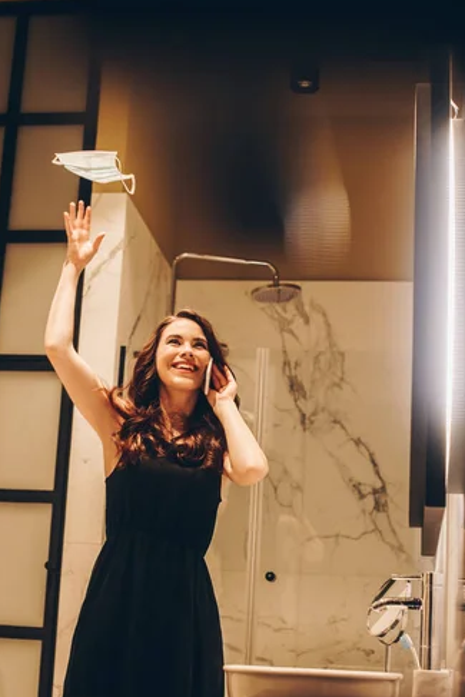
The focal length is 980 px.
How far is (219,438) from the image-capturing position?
81.7 inches

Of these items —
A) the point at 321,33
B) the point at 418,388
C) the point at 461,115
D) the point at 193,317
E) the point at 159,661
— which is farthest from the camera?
the point at 321,33

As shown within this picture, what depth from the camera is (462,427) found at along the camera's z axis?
104 cm

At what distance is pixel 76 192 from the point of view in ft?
8.83

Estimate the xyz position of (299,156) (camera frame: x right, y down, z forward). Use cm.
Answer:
(21, -59, 302)

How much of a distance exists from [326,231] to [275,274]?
0.25m

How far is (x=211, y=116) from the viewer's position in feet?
9.42

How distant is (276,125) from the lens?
288 centimetres

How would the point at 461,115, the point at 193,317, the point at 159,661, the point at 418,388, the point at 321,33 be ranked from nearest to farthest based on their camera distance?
the point at 418,388
the point at 461,115
the point at 159,661
the point at 193,317
the point at 321,33

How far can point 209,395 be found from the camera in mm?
2147

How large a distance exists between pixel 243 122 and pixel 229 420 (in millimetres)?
1148

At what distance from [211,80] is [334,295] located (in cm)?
116

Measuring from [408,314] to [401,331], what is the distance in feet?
0.27

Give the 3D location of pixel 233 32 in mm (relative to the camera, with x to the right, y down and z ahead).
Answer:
(4, -838, 2619)

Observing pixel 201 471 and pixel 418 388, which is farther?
pixel 201 471

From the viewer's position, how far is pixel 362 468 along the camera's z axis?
3.49 m

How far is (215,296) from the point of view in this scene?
3.76m

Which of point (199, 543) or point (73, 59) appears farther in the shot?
point (73, 59)

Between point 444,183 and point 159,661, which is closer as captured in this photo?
point 444,183

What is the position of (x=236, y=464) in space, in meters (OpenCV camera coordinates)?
(0.01, 0.24, 2.04)

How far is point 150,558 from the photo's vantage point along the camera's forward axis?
1.89m

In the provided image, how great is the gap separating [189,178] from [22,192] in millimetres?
605

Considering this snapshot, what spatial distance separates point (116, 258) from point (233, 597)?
1.30 m
